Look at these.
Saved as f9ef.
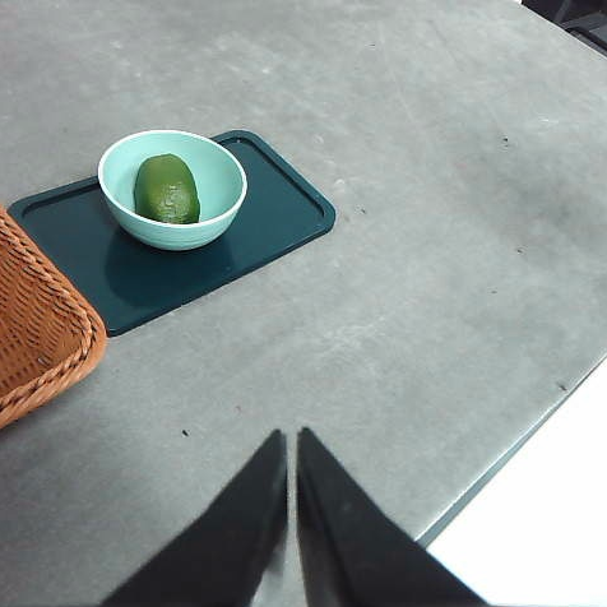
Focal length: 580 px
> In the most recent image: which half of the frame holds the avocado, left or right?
left
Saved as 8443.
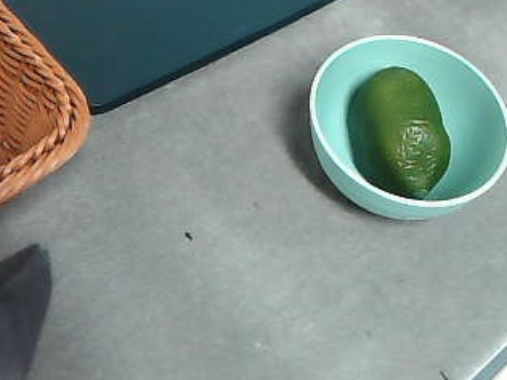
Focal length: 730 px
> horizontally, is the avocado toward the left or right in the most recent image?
right
